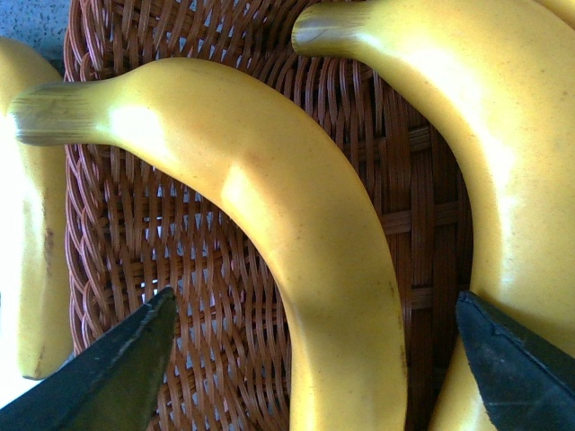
Input: What is the forward (approach-axis) distance from the jaw tips to the wicker basket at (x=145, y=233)? Use cm.
Output: 3.8cm
Input: Within 3cm, is the end effector aimed at the wicker basket?
Output: No
